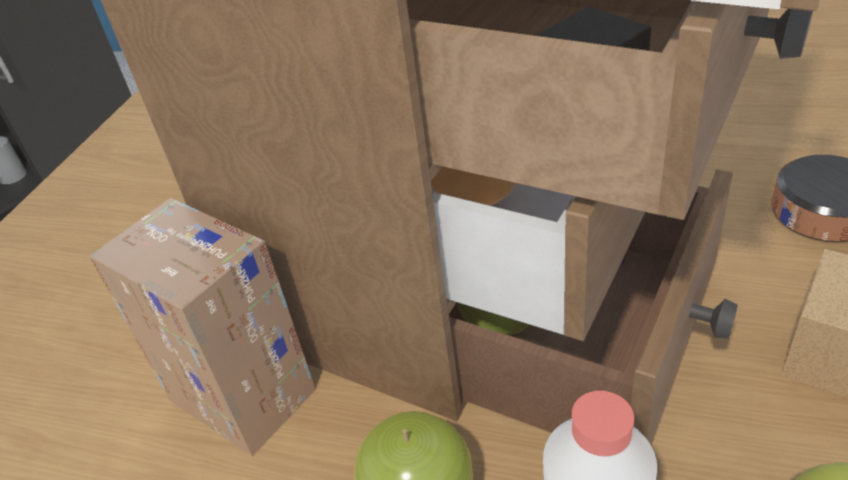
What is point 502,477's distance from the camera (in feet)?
1.64

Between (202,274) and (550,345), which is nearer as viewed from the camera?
(202,274)

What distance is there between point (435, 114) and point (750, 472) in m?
0.31

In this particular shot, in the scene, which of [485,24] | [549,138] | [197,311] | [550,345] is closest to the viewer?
[549,138]

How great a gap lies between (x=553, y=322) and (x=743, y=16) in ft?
0.62

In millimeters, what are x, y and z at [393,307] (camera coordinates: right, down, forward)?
(-20, 44, 481)

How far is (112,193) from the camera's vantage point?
801mm

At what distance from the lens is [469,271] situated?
443mm

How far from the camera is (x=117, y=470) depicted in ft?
1.76

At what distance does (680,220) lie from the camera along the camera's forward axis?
1.921ft

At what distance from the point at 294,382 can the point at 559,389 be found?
194 millimetres

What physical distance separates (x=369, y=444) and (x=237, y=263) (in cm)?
13.7

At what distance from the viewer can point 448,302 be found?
1.536ft

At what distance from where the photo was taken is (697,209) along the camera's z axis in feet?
1.79

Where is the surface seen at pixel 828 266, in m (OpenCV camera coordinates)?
(0.282, 0.018, 0.520)

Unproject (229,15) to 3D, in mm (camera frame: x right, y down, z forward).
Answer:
(-100, -115, 383)

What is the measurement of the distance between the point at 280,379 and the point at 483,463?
0.15 metres

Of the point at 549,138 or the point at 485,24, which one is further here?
the point at 485,24

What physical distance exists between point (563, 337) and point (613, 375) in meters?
0.12

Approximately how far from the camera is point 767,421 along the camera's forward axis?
1.664ft

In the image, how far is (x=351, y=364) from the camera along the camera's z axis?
557mm

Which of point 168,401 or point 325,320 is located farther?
point 168,401

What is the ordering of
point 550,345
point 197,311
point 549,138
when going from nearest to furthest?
point 549,138 < point 197,311 < point 550,345
